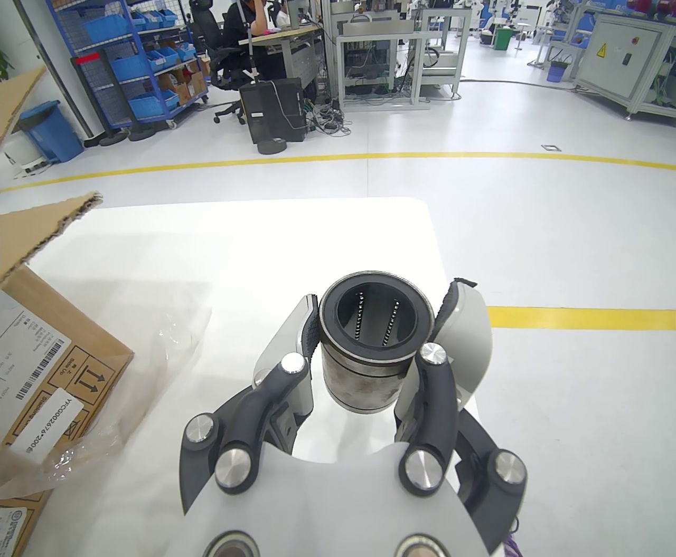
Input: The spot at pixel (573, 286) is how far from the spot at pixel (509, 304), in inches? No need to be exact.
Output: Around 12 inches.
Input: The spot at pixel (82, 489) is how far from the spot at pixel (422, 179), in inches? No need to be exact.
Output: Around 72 inches.
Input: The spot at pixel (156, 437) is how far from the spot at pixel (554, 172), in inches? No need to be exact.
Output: Around 86 inches.
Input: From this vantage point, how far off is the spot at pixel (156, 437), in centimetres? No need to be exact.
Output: Around 19 centimetres.
